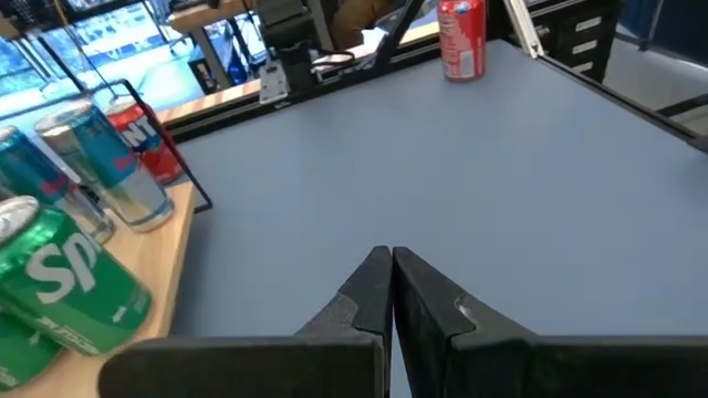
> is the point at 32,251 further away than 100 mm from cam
yes
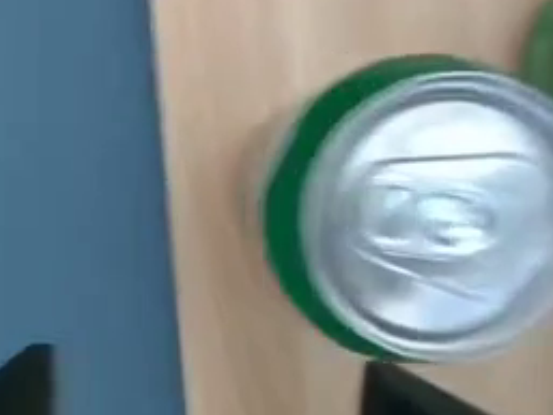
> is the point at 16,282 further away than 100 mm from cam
yes
